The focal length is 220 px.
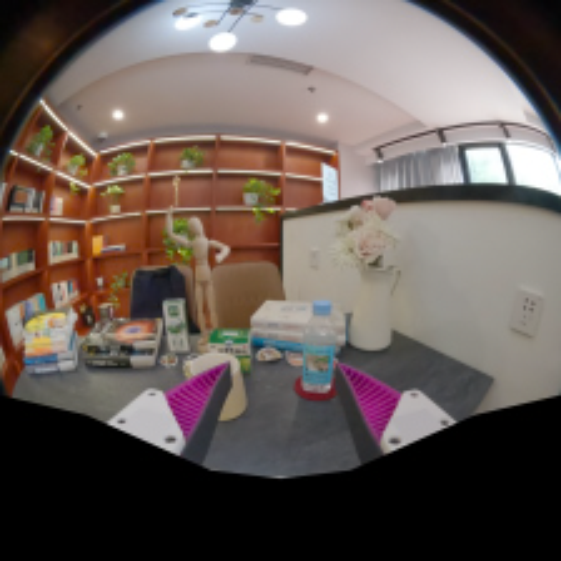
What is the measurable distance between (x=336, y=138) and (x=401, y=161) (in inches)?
34.93

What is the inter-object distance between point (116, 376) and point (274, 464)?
374 mm

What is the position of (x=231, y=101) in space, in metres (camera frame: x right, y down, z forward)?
(-0.474, -1.677, 1.495)

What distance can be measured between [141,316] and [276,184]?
6.924ft

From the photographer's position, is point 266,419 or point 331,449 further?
point 266,419

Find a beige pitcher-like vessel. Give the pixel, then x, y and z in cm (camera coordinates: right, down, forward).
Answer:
(234, 401), at (-7.2, 18.6, 28.9)

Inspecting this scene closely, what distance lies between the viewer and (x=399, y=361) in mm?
427

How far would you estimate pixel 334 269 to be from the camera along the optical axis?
3.003ft

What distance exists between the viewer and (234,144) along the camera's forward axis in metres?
2.197

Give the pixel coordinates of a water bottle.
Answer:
(319,369)

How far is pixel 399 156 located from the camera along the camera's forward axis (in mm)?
2152

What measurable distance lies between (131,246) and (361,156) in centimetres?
315.6

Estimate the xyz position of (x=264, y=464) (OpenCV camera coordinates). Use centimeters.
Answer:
(-2.3, 23.6, 20.0)

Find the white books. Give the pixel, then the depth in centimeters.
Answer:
(294,324), 51.0 centimeters

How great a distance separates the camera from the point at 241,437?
0.821 ft

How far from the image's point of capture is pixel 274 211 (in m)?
2.423

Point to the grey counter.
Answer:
(281,432)

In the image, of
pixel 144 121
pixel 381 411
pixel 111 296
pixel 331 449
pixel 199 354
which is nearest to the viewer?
pixel 381 411

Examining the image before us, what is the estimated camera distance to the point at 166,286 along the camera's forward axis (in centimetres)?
95.7

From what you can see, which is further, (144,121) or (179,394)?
(144,121)

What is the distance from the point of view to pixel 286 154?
7.858ft
